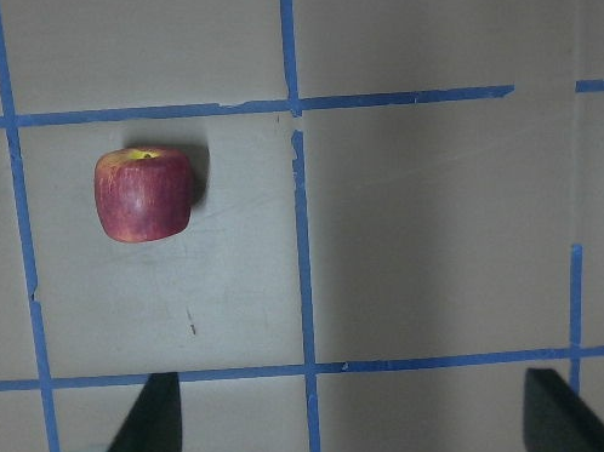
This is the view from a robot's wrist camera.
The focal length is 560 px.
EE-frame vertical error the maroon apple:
up: 1.0in
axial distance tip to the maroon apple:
10.1in
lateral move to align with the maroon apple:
left: 5.2in
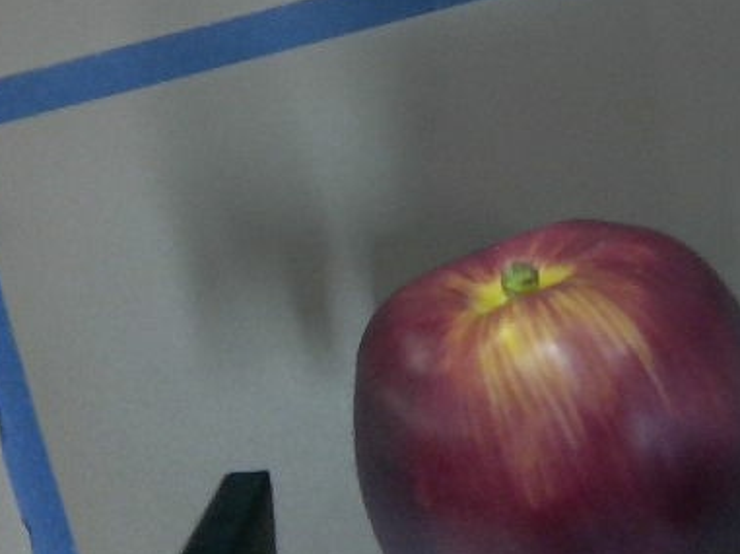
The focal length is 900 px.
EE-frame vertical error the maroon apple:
up: 0.4in
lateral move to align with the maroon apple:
right: 0.2in
